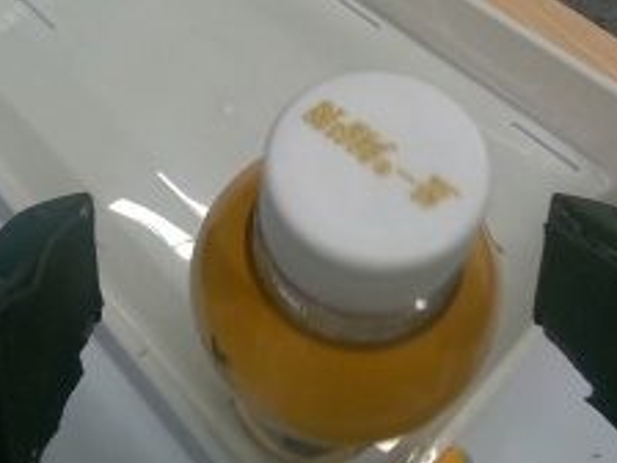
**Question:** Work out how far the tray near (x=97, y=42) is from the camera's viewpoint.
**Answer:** 29 cm

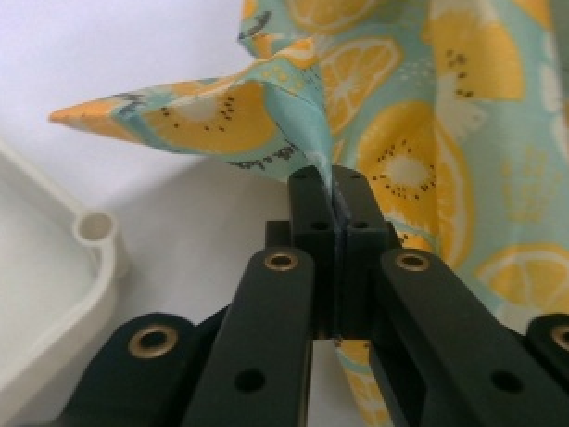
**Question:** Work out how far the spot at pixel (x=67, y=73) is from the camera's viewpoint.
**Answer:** 25 cm

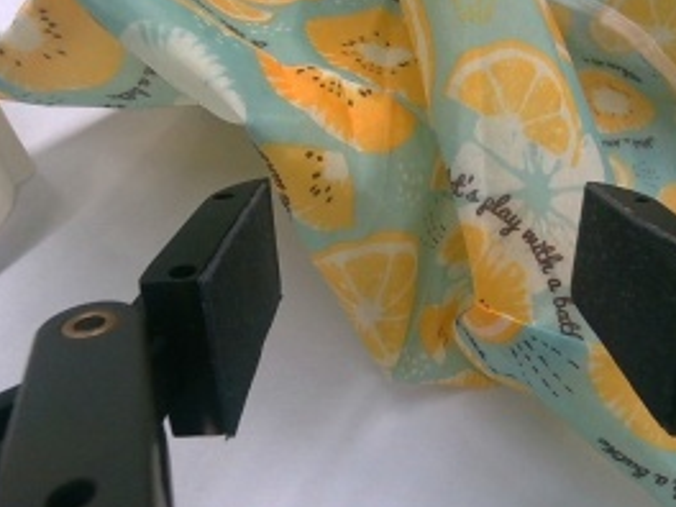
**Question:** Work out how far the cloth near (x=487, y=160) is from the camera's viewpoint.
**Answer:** 14 cm

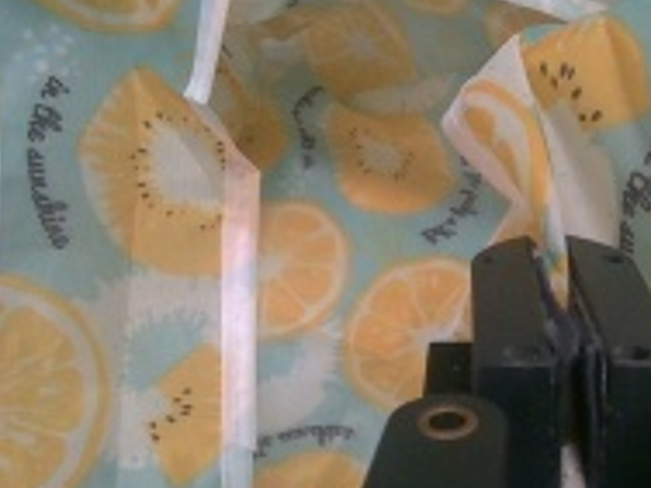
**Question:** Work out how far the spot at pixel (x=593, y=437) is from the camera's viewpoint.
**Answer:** 8 cm

